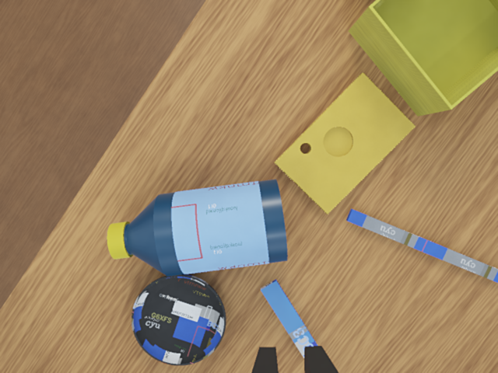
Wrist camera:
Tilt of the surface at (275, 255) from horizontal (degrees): 43
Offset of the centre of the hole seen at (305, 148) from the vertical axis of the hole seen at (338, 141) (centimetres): 3.0
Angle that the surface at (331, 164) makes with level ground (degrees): 0
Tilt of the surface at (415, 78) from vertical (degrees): 0
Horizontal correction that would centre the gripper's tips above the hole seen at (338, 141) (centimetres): 9.8
